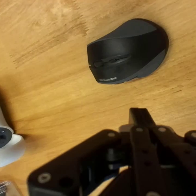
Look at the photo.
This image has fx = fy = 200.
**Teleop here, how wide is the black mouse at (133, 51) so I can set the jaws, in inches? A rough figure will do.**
Just about 3 inches.

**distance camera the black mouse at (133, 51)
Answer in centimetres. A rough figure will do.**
It's 23 centimetres away.

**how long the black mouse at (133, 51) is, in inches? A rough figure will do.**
Estimated 4 inches.

